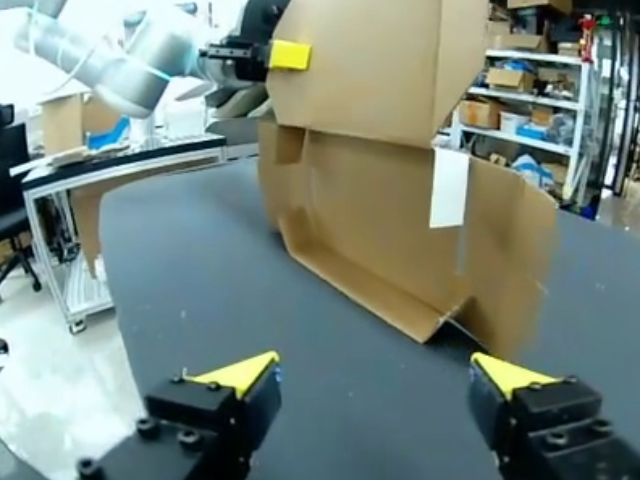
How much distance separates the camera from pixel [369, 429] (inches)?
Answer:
7.1in
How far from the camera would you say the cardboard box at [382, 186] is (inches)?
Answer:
11.1in
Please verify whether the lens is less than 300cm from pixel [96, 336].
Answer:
yes
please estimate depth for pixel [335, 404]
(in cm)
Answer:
19.9cm
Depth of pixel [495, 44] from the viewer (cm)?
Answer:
219.2cm
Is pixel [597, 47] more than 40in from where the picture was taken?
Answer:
yes
